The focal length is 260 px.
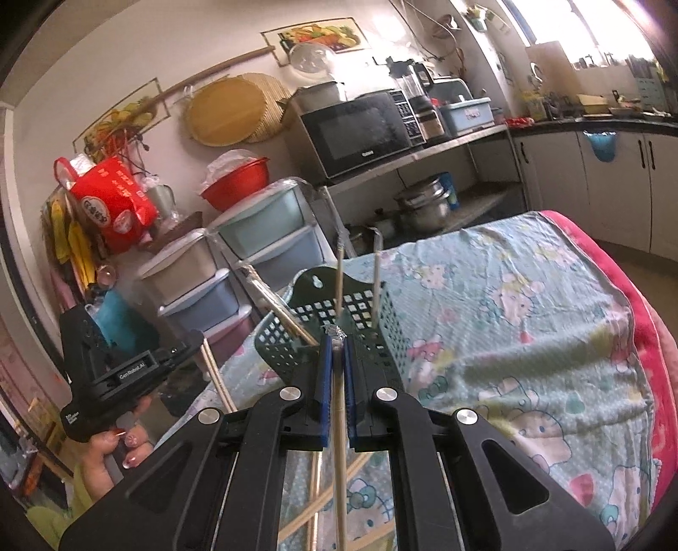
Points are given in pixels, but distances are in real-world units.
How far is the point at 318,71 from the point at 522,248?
124.3 centimetres

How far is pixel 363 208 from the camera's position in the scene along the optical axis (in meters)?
1.271

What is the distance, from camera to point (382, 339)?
25.2 cm

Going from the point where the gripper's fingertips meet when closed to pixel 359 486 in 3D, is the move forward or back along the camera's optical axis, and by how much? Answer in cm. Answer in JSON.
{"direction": "forward", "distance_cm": 6.7}

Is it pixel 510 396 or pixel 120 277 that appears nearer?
pixel 510 396

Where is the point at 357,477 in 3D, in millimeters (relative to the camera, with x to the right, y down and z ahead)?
(21, 201, 208)

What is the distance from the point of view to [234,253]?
34.15 inches

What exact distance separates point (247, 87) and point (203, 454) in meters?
1.342

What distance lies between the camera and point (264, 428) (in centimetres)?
6.2

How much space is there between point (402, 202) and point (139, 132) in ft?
4.262

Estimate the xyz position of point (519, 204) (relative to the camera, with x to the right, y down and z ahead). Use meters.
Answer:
(1.088, -0.440, 1.226)

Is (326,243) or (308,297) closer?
(308,297)

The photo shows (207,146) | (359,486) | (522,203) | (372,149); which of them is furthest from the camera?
(522,203)

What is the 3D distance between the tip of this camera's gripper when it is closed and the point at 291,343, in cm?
18.2

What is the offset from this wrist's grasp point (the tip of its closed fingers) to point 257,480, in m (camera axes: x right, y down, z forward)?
(-0.019, 0.009, -0.085)

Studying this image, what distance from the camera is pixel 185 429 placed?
0.182 feet

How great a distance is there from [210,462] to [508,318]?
0.369m

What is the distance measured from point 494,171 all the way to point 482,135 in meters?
0.410

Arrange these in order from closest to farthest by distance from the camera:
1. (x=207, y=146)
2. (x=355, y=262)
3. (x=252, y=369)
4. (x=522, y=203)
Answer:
(x=252, y=369) < (x=355, y=262) < (x=207, y=146) < (x=522, y=203)

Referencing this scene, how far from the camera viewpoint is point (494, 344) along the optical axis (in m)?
0.277

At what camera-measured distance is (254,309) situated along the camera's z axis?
3.120 ft

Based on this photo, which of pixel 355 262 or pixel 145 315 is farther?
pixel 145 315

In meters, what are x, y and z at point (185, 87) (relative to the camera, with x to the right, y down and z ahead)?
(-0.729, -0.923, 0.838)

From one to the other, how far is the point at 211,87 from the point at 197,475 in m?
1.374

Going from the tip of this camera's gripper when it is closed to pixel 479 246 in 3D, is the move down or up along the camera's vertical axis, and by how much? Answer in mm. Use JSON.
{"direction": "up", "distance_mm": 107}

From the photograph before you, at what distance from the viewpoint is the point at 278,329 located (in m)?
0.363

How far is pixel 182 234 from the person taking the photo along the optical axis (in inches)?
31.31
